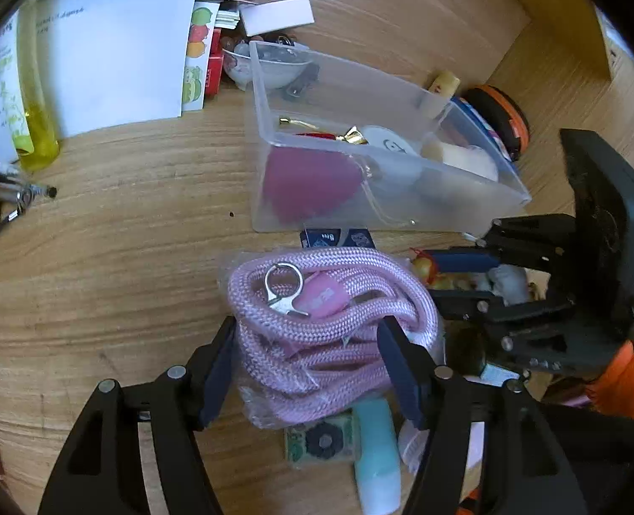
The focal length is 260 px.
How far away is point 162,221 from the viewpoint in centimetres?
13.7

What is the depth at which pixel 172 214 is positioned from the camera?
14.2 cm

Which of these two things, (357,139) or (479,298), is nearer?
(479,298)

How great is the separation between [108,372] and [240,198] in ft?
0.440

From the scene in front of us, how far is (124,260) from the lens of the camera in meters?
0.117

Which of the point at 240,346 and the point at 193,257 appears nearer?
the point at 240,346

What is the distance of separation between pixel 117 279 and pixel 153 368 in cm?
5.3

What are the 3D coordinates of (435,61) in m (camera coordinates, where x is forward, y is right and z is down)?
(0.327, 0.214, -0.349)

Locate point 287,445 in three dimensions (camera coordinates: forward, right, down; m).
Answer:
(0.096, -0.013, 0.086)

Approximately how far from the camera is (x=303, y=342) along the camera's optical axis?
0.107 meters

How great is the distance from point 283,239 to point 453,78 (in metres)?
0.420

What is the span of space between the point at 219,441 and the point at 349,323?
86mm

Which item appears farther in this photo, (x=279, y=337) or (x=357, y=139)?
(x=357, y=139)

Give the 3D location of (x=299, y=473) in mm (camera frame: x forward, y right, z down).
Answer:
(95, -8, 107)

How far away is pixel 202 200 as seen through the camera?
154mm

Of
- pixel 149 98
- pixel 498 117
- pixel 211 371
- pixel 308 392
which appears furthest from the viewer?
pixel 498 117

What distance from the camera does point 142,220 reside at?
13.2 cm

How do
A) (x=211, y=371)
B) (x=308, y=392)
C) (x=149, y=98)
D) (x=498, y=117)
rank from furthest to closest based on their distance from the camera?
(x=498, y=117), (x=149, y=98), (x=308, y=392), (x=211, y=371)

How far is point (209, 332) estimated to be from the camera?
0.387 ft

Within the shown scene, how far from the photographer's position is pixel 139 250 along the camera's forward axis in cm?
12.3

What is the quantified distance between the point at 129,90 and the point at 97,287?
0.166 metres

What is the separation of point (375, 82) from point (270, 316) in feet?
0.818

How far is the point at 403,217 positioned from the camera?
18.2 cm
